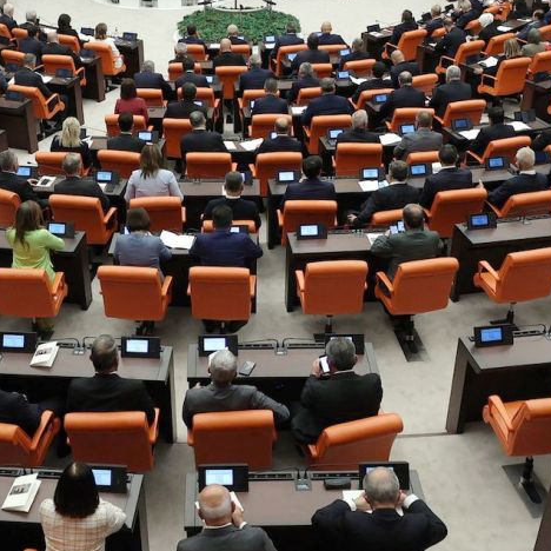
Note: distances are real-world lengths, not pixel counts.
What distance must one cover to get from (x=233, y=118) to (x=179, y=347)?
5.47 meters

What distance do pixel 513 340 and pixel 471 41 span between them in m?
7.72

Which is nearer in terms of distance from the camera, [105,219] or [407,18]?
[105,219]

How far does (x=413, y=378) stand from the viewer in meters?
6.49

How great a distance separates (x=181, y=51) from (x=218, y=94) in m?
1.49

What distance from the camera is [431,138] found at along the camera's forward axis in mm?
8331

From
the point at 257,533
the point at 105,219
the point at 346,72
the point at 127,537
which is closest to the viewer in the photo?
the point at 257,533

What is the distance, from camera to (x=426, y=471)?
5.58m

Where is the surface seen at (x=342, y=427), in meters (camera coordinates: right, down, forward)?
(0.37, 0.85, 4.70)

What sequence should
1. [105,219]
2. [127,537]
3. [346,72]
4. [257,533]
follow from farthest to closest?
1. [346,72]
2. [105,219]
3. [127,537]
4. [257,533]

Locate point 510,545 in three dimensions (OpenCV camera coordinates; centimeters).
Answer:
(140, 160, 507)

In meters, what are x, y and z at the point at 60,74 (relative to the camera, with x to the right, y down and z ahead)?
(-3.01, -2.81, 11.25)

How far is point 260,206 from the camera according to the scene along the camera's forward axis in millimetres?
8398

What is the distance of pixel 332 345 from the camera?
480 cm

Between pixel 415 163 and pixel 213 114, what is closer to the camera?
pixel 415 163

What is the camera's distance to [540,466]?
566 centimetres

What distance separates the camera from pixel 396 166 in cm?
725

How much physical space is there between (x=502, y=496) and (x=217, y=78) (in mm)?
7701

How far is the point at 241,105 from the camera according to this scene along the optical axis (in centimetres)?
1063

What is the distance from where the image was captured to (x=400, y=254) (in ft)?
21.6

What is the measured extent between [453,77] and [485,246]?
3.72 meters

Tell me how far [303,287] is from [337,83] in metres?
4.92

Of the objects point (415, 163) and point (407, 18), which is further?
point (407, 18)
